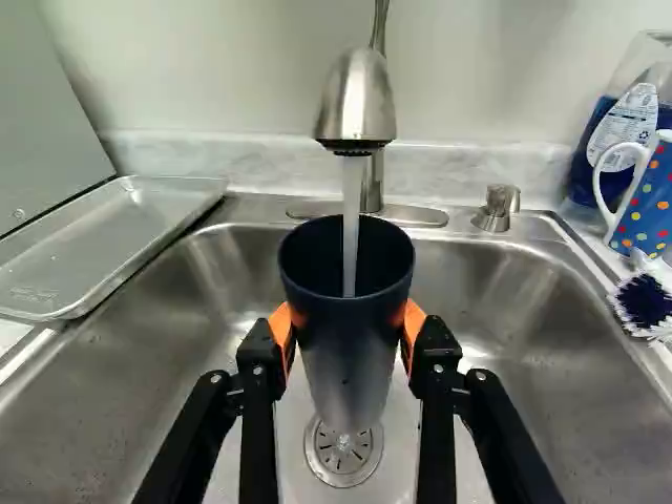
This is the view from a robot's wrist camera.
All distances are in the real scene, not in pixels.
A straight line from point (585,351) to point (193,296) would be 511mm long.
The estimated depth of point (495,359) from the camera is 408mm.
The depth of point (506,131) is 401mm.
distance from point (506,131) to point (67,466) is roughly 696mm
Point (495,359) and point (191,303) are 492mm apart.
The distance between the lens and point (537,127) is 390mm.
